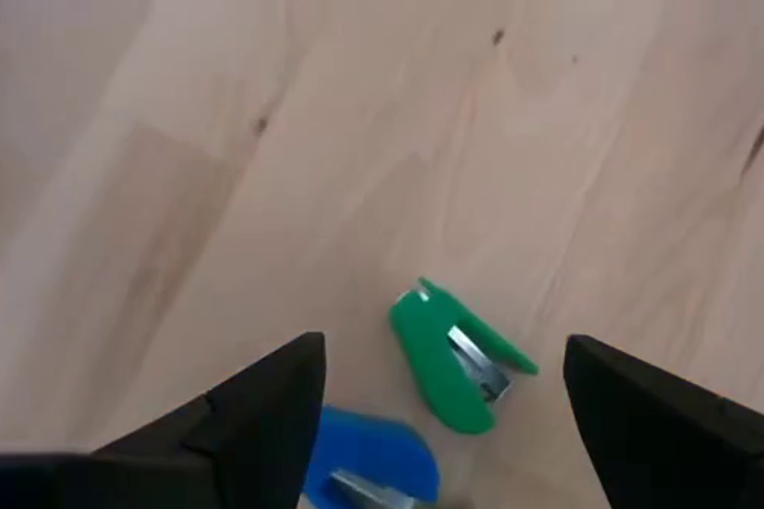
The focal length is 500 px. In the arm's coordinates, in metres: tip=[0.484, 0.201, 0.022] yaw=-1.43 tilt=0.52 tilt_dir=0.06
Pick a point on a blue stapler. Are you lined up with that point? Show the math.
Blue stapler: pixel (373, 464)
Spot straight below the gripper: (443, 358)
Error right in the image ~ -0.018 m
Error up in the image ~ -0.026 m
Image right, in the arm's axes = (cos(yaw), sin(yaw)) = (cos(-1.43), sin(-1.43)) = (0.140, -0.990)
Image up, in the arm's axes = (-sin(yaw), cos(yaw)) = (0.990, 0.140)
Move = error right * image right + error up * image up = -0.018 * (0.140, -0.990) + (-0.026) * (0.990, 0.140) = (-0.028, 0.014) m
New position = tip + move = (0.484, 0.201) + (-0.028, 0.014) = (0.456, 0.215) m
Length of the move = sqrt((-0.028)**2 + 0.014**2) = 0.031 m
Lined up (within 0.02 m)? 0.031 >= 0.02, so no
